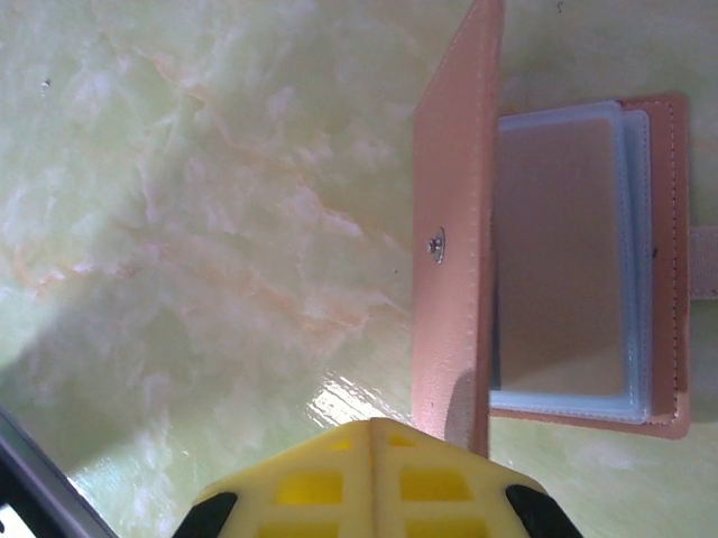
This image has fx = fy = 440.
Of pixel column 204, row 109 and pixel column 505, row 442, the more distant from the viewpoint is pixel column 204, row 109.
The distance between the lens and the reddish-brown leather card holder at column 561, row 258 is 0.139 metres.
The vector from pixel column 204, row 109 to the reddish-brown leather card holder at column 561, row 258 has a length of 0.169 metres.
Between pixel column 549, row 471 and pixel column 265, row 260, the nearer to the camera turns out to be pixel column 549, row 471.
